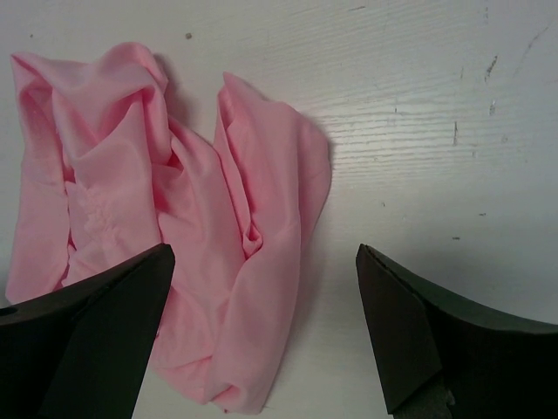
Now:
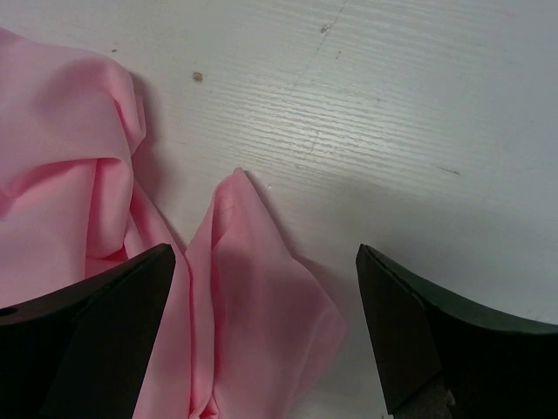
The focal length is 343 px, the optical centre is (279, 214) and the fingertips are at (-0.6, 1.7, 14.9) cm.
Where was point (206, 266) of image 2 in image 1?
[226, 146]
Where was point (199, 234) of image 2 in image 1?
[217, 130]
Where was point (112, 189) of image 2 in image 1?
[154, 114]
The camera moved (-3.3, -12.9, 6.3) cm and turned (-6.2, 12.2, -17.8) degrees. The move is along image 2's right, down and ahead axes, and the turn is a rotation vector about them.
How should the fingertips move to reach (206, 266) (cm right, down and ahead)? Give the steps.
Same point in image 1: (226, 146)
Lens distortion: small
With the camera's turn undone = (226, 146) rotated by (6.2, -12.2, 17.8) degrees = (178, 76)
Disparity in y = 76 - 266 = -190 px
Pixels from centre = 76 - 214 = -138 px
Depth = (focal length * move down - pixels from centre * move ahead) / disparity = (343 * (-12.9) - (-138) * 6.3) / (-190) = (-4424.7 - (-869.4)) / (-190) = -3555.3 / (-190) = 18.7 cm
Right of the camera = (x - centre x) * depth / focal length = (206 - 279) * 18.7 / 343 = -4.0 cm
Down from the camera = (y - centre y) * depth / focal length = (266 - 214) * 18.7 / 343 = 2.8 cm
From the fingertips = (right, down, depth) - fingertips = (-4.0, 2.8, 18.7) - (-0.6, 1.7, 14.9) = (-3.4, 1.1, 3.8) cm
If I closed now, would that point be between the fingertips? no
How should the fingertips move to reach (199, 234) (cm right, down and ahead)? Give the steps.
Same point in image 1: (217, 130)
Lens distortion: small
With the camera's turn undone = (217, 130) rotated by (6.2, -12.2, 17.8) degrees = (173, 55)
Disparity in y = 55 - 234 = -179 px
Pixels from centre = 55 - 214 = -159 px
Depth = (focal length * move down - pixels from centre * move ahead) / disparity = (343 * (-12.9) - (-159) * 6.3) / (-179) = (-4424.7 - (-1001.7)) / (-179) = -3423 / (-179) = 19.1 cm
Right of the camera = (x - centre x) * depth / focal length = (199 - 279) * 19.1 / 343 = -4.5 cm
Down from the camera = (y - centre y) * depth / focal length = (234 - 214) * 19.1 / 343 = 1.1 cm
From the fingertips = (right, down, depth) - fingertips = (-4.5, 1.1, 19.1) - (-0.6, 1.7, 14.9) = (-3.9, -0.6, 4.2) cm
If I closed now, would that point be between the fingertips? no
